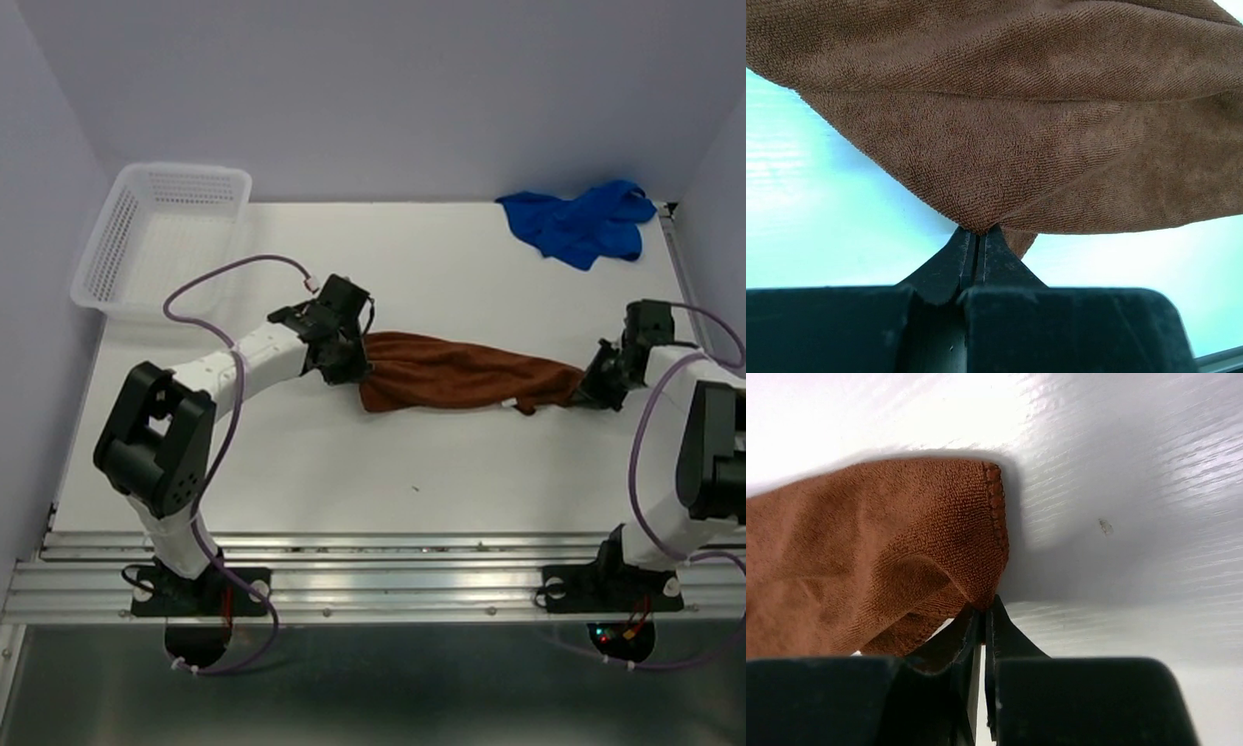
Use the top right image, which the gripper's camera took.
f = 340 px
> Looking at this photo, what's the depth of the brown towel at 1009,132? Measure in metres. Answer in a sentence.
The range from the camera to the brown towel at 1009,132 is 0.162 m.
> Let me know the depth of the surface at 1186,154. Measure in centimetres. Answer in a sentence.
The z-distance from the camera to the surface at 1186,154 is 22.6 cm.
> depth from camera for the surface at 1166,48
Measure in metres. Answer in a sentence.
From the lens, the surface at 1166,48 is about 0.183 m away.
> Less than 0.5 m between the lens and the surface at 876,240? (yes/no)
yes
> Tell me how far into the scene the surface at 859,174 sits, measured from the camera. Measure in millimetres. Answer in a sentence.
From the lens, the surface at 859,174 is about 176 mm away.
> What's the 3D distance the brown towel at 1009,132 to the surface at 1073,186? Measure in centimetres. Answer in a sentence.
distance from the brown towel at 1009,132 to the surface at 1073,186 is roughly 5.4 cm
